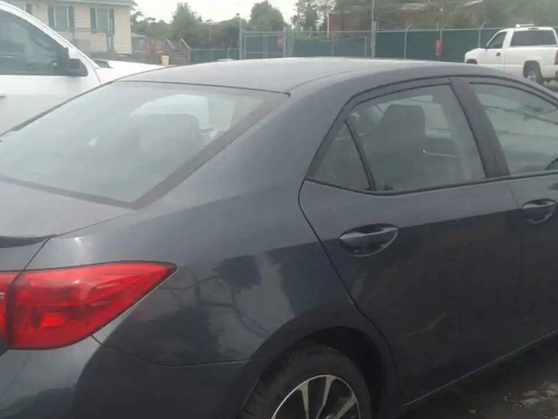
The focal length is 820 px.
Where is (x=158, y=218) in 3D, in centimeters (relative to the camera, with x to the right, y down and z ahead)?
(-36, 3, 245)

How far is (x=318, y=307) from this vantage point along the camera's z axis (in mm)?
2667

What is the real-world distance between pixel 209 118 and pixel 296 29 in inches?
1685

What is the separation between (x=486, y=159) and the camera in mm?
3548

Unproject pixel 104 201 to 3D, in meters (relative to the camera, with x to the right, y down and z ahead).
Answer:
(-0.55, -0.02, 2.60)

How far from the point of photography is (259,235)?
2582mm

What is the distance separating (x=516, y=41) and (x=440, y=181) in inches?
938

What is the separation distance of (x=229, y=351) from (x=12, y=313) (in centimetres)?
63

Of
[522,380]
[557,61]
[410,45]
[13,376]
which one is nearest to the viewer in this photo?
[13,376]

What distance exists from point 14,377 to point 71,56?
5.28 metres

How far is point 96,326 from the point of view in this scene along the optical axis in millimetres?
2244

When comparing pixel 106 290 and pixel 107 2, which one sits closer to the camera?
pixel 106 290

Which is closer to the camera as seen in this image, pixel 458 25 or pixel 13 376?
pixel 13 376

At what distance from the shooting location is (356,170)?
3.04 metres

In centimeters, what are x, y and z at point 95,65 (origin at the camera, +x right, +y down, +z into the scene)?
(-167, -130, 758)

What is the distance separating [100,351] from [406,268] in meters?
1.25

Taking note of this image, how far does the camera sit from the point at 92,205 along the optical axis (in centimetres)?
256

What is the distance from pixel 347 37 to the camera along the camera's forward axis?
3714 centimetres

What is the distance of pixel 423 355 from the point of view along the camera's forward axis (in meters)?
3.18

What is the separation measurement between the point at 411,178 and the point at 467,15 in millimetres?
40300

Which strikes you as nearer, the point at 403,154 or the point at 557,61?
the point at 403,154

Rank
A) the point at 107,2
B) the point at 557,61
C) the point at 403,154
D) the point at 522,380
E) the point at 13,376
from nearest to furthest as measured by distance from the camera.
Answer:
the point at 13,376 < the point at 403,154 < the point at 522,380 < the point at 557,61 < the point at 107,2

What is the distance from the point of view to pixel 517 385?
13.5 feet
